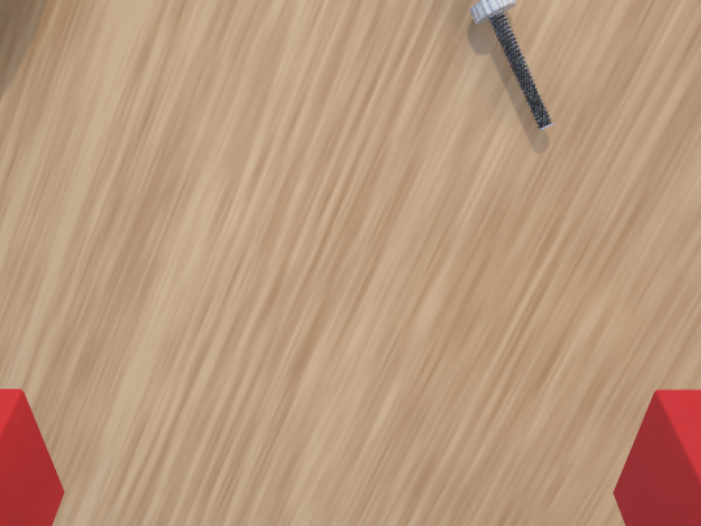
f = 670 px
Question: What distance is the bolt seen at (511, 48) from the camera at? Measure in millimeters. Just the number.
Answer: 183

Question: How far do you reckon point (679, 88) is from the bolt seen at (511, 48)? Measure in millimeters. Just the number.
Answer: 48

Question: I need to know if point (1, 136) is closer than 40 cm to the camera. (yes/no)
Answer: Yes

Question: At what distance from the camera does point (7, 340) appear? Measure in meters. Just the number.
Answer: 0.228

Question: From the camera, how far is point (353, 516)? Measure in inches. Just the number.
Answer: 8.6

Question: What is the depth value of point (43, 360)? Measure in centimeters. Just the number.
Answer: 22.7

